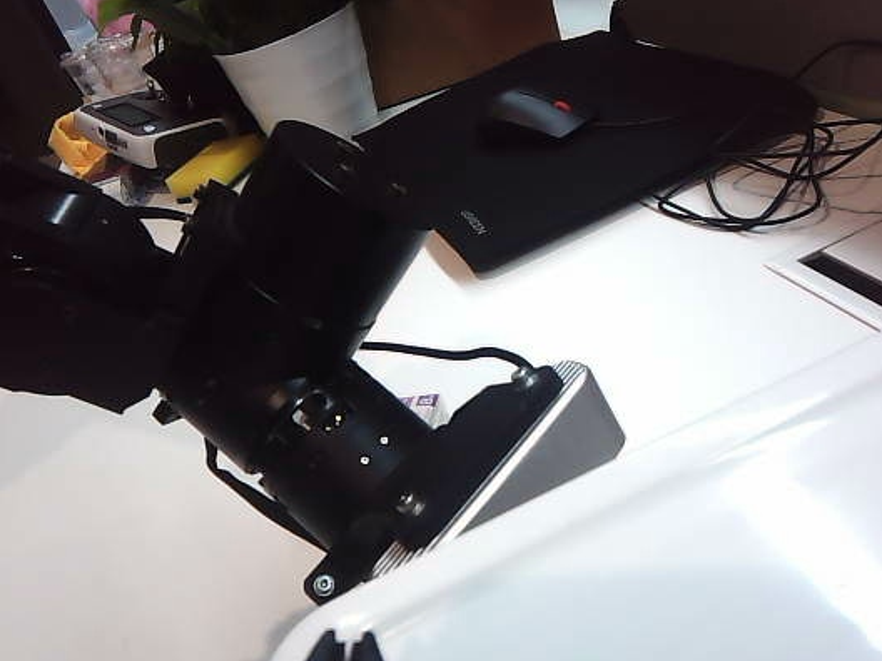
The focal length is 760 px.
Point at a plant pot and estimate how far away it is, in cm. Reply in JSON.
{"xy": [306, 77], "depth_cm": 79.2}
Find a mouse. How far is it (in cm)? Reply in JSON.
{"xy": [515, 111], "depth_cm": 65.3}
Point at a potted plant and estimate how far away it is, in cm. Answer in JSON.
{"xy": [281, 29], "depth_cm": 77.7}
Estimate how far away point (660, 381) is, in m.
0.403
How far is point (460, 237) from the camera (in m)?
0.562
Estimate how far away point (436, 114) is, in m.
0.785
